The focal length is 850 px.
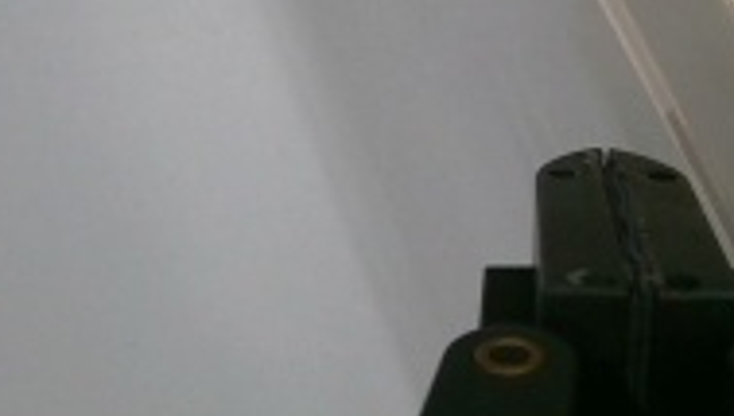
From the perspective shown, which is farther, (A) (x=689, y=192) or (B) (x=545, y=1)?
(B) (x=545, y=1)

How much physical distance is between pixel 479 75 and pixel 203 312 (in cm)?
7.6

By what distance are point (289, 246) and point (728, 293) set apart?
117 millimetres

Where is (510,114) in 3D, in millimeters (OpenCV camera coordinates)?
(32, -20, 182)

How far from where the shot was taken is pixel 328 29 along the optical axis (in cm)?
19.2

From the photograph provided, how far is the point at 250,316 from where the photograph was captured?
180 millimetres

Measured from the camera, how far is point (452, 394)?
0.229ft

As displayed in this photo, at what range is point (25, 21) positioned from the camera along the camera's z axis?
0.201m

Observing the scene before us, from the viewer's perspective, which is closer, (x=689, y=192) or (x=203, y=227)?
(x=689, y=192)

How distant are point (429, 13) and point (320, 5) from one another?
25mm

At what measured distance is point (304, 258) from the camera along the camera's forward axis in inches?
7.14

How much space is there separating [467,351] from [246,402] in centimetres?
10.9

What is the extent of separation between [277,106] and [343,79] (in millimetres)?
15

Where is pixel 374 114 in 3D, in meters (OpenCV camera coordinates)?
(0.002, -0.020, 0.186)

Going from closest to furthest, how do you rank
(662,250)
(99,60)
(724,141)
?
(662,250) → (724,141) → (99,60)

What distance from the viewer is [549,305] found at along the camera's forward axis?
8.0 centimetres

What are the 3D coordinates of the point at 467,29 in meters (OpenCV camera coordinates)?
(0.023, -0.040, 0.187)

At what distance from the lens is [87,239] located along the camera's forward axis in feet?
0.618

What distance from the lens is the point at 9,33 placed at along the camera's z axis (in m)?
0.201

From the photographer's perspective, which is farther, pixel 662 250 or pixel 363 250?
pixel 363 250

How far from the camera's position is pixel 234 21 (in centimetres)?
19.5

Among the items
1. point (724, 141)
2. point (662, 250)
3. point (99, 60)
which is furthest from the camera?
point (99, 60)
